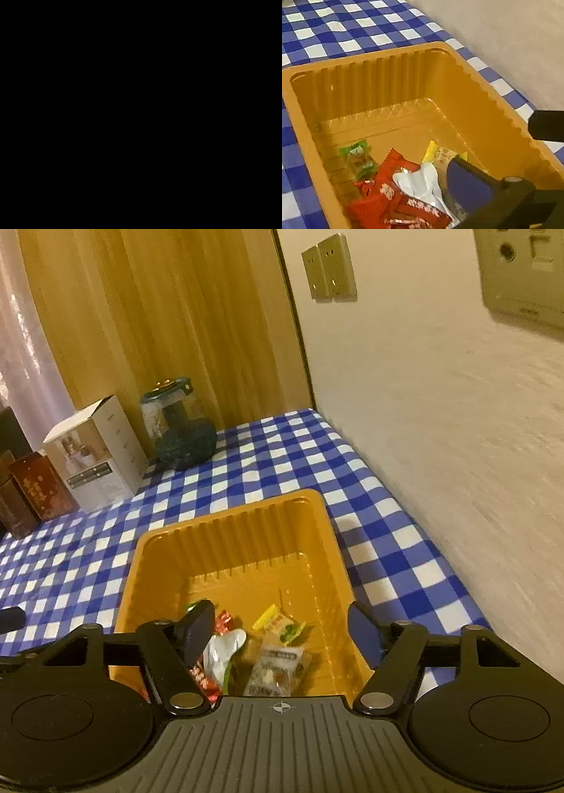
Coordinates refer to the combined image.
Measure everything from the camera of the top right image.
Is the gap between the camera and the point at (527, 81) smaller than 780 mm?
yes
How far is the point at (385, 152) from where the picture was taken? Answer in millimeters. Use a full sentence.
Seen from the camera, the point at (385, 152) lies at a depth of 340 mm.
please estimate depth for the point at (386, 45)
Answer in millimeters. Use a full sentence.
The distance between the lens and the point at (386, 45) is 486 mm.
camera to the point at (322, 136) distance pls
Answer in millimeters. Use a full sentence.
The point at (322, 136) is at a depth of 333 mm.
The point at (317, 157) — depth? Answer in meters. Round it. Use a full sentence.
Measured from the camera, the point at (317, 157) is 0.24 m away.
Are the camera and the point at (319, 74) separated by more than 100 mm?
yes
